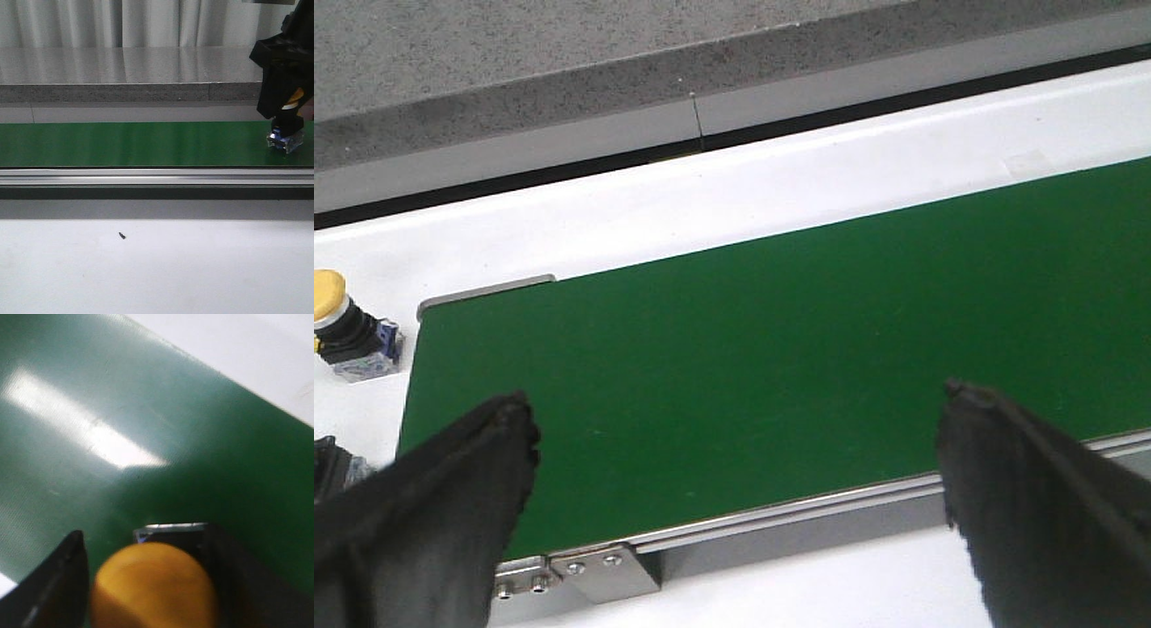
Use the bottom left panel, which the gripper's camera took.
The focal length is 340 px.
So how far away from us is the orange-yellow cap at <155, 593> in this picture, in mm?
90 mm

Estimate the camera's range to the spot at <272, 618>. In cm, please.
6.6 cm

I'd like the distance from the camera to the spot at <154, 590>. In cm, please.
9.0 cm

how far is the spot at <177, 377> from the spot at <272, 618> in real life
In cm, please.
13.2 cm

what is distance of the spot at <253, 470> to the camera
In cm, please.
17.2 cm

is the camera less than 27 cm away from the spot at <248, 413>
yep

